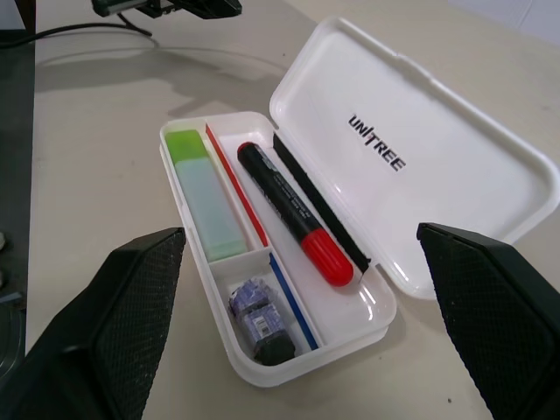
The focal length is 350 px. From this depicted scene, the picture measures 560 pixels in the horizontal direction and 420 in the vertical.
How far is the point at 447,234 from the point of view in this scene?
3.48 inches

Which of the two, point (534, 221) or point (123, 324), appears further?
point (534, 221)

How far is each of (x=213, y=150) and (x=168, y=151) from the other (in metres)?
0.037

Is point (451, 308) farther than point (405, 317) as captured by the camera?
No

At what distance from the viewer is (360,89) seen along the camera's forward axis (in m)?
0.245

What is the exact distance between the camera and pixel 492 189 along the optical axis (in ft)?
0.581

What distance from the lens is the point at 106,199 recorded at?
0.244m

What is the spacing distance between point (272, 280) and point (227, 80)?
0.827 feet

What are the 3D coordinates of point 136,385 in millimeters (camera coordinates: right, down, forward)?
(-27, 35, 67)

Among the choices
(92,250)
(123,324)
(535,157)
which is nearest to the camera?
(123,324)

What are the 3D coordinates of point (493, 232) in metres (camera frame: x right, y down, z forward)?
(0.112, 0.011, 0.175)

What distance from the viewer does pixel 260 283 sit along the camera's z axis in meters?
0.192

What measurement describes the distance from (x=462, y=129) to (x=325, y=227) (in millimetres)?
103

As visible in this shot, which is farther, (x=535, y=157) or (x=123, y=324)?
(x=535, y=157)

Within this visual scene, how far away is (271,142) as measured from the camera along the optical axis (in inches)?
11.66

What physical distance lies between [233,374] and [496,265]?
0.136 meters

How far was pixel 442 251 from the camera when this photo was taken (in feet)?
0.293

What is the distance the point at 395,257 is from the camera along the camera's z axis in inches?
8.40

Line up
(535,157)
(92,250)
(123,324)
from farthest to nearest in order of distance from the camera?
(92,250) → (535,157) → (123,324)

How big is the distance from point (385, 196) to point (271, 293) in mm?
96

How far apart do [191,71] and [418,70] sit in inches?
10.30

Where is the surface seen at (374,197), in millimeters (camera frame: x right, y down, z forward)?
(66, -9, 229)

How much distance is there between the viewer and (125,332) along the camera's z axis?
63 mm
